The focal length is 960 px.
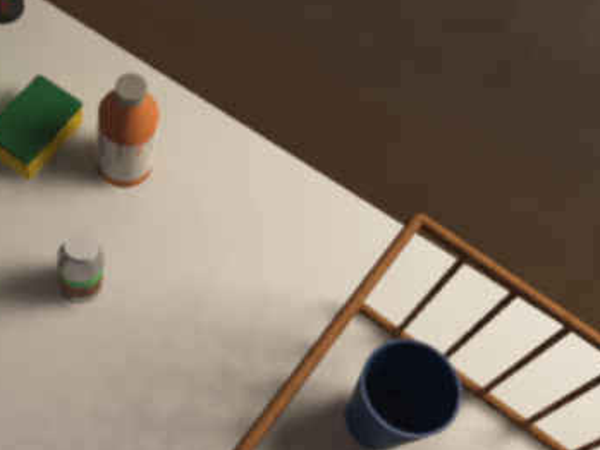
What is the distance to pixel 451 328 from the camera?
1.003m

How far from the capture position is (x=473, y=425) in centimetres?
96.2

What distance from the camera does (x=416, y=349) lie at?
87.8 cm

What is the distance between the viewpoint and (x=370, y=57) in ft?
4.407

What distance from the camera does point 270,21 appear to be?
4.570ft

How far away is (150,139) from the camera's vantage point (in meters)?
0.933

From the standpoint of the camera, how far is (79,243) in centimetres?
85.8

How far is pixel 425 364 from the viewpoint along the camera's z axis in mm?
890

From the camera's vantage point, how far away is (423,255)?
3.393 ft
